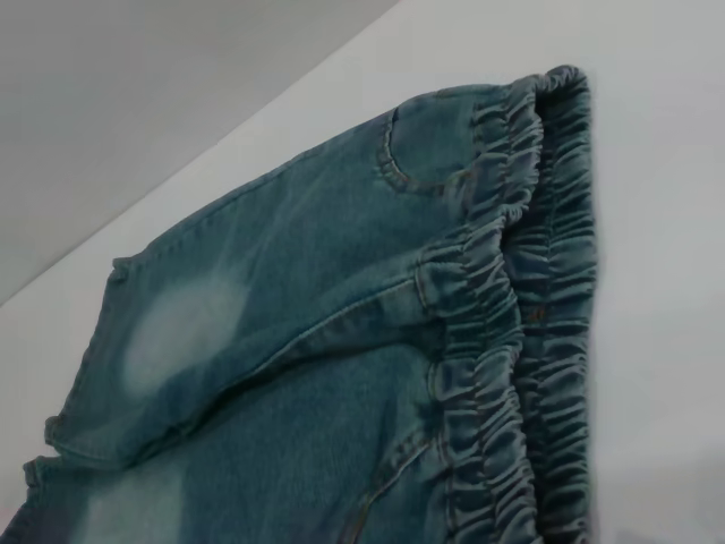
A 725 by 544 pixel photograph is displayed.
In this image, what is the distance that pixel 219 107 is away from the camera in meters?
0.607

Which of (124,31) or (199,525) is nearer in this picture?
(199,525)

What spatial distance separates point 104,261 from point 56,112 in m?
0.168

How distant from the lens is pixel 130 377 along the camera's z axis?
0.538 meters

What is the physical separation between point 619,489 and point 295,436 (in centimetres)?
17.1

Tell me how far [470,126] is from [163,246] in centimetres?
34.2

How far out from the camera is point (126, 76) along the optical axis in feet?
1.914

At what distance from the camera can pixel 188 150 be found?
0.658 m

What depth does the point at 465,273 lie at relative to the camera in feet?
0.974

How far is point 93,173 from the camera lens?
2.289 feet

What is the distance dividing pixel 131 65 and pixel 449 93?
0.312 meters

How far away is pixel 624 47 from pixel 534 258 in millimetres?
113

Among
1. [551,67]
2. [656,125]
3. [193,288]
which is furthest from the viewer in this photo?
[193,288]

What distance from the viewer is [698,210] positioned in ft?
0.852

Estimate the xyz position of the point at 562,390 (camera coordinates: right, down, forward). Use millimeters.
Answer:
(74, 46, 263)

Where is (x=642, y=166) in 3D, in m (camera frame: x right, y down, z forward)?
(0.113, -0.043, 0.286)

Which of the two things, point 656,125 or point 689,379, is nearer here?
point 689,379

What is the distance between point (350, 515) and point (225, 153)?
1.300ft

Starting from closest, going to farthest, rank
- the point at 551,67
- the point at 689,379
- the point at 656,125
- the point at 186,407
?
the point at 689,379 < the point at 656,125 < the point at 551,67 < the point at 186,407

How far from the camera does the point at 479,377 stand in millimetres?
278

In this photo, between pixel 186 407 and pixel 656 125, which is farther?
pixel 186 407

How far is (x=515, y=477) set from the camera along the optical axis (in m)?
0.248

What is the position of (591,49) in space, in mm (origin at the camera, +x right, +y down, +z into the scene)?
(109, -108, 338)
